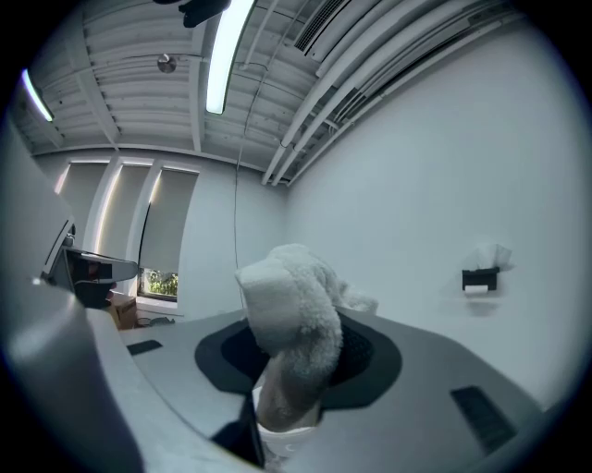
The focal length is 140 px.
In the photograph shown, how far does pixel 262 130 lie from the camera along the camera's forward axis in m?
1.56

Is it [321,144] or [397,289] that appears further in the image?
[321,144]

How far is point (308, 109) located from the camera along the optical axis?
100.8cm

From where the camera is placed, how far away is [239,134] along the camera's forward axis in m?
1.60

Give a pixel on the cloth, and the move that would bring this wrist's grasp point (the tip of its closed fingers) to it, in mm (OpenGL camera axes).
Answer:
(290, 323), offset (2, 8, 41)

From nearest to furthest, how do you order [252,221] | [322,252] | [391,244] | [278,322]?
[278,322], [391,244], [322,252], [252,221]

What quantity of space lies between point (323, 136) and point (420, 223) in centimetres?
166.6

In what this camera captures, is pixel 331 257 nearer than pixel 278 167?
Yes

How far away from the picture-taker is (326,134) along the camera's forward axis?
1559 millimetres

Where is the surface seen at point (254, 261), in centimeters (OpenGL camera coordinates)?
(-67.2, -36.0, -201.3)

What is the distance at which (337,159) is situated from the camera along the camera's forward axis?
1323 millimetres

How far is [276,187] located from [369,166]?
68.15 inches

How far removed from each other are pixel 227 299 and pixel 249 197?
159.4 cm

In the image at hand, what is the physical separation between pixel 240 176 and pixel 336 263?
2017 mm

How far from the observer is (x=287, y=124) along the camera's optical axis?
4.868 feet

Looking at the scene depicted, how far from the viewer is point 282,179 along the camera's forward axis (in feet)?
7.51

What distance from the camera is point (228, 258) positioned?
185.9cm

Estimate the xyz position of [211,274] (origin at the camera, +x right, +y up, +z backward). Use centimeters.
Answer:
(-122.7, -51.3, -171.3)
